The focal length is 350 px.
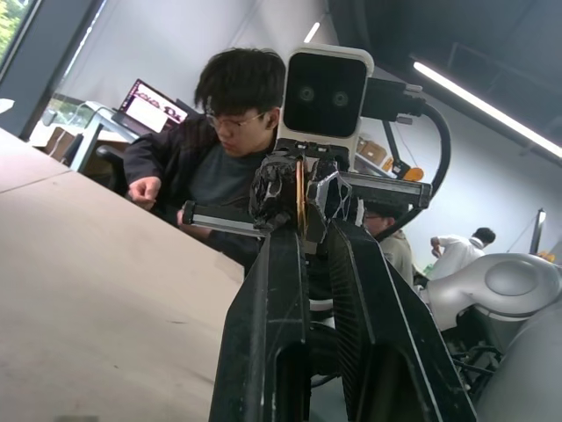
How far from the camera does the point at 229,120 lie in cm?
88.3

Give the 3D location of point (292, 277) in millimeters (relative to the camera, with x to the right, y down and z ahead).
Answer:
(2, 13, 70)

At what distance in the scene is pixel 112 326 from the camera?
1.180 feet

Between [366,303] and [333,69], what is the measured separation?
134mm

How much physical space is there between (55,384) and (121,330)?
0.096m

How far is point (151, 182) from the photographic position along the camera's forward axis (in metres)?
0.963

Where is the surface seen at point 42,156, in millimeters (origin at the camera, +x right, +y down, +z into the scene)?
(-438, -103, 636)

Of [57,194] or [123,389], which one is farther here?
[57,194]

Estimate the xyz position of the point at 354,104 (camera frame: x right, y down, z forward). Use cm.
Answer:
(3.6, -5.2, 16.9)

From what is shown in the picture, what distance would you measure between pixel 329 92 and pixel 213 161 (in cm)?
88.2

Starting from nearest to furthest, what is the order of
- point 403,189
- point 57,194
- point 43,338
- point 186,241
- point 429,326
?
point 429,326 < point 403,189 < point 43,338 < point 57,194 < point 186,241

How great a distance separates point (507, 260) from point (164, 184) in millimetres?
921

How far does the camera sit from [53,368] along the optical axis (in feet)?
0.906

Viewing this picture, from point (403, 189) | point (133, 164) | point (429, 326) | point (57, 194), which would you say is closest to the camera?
point (429, 326)

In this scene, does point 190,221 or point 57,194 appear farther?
point 57,194

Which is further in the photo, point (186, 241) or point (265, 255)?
point (186, 241)

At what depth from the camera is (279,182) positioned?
0.110 metres

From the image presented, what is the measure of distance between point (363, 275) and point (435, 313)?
0.996 ft

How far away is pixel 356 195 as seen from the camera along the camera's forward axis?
0.167 m

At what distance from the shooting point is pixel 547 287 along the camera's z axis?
0.304 meters

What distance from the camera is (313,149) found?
186mm

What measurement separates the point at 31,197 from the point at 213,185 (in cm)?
54.7

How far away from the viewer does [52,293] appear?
0.351 meters
